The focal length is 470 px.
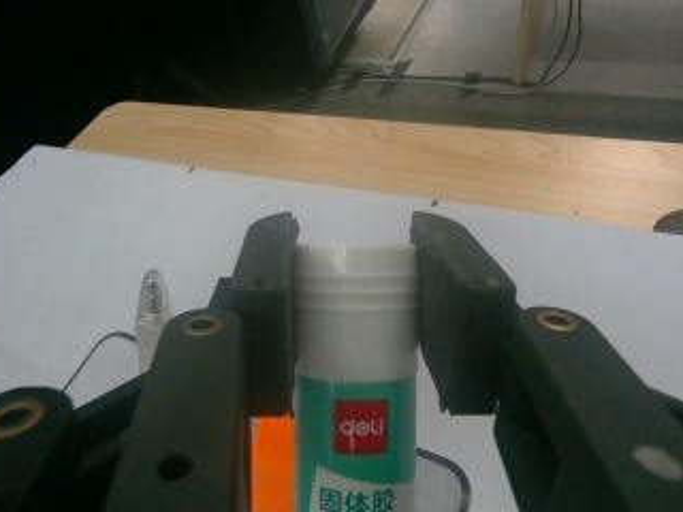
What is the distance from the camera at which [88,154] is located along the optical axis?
42.1cm

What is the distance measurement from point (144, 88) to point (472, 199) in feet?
4.294

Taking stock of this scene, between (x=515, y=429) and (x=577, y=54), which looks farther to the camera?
(x=577, y=54)

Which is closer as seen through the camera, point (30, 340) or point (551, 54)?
point (30, 340)

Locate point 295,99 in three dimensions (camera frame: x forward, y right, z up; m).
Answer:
(1.610, -0.162, 0.547)

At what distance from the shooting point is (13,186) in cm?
41.2

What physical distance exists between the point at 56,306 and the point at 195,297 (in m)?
0.105

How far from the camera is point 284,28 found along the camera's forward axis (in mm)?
1387

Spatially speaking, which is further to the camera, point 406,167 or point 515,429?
point 406,167

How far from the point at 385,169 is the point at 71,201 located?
10.40 inches

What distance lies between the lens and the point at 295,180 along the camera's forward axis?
1.233 feet

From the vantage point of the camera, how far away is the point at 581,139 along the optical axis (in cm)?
34.4

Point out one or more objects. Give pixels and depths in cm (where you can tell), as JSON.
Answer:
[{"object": "glue stick", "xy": [355, 361], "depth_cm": 8.7}, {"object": "orange marker", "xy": [274, 466]}, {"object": "clear pen", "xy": [152, 310]}]

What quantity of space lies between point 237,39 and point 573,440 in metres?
1.493

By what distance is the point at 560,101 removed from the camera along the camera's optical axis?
1.397 m

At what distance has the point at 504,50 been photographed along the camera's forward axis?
161.8 cm

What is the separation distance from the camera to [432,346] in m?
0.088

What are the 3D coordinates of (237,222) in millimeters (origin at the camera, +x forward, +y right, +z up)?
(329, -74, 24)
